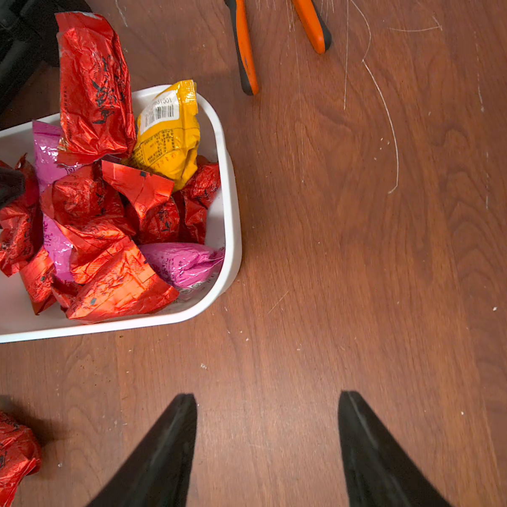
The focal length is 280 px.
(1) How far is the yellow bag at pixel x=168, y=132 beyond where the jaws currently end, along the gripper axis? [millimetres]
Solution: Estimated 139 mm.
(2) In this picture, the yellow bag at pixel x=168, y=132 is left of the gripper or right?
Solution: Left, as far as I can tell.
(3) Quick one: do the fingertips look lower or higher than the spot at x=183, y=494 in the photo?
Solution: The fingertips are higher in the photo.
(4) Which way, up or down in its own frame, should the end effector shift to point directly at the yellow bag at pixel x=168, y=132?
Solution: You'd move up.
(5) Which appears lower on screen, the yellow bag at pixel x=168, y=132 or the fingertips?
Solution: In the frame, the fingertips appear lower than the yellow bag at pixel x=168, y=132.
